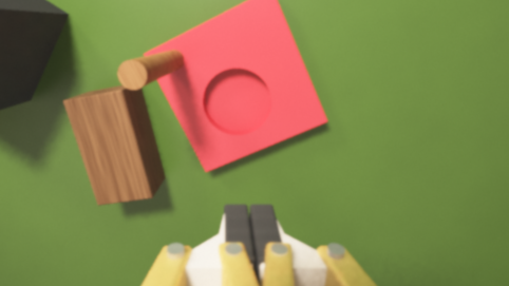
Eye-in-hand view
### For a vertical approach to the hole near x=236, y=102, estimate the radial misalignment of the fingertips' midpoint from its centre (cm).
2.5

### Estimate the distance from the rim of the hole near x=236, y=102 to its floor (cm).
0.9

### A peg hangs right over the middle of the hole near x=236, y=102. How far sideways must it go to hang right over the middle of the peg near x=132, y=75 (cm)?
4.4

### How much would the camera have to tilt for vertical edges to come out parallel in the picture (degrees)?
71

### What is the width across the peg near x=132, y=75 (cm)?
1.2

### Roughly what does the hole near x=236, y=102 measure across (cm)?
4.1

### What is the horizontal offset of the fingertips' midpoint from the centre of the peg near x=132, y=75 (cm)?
6.7

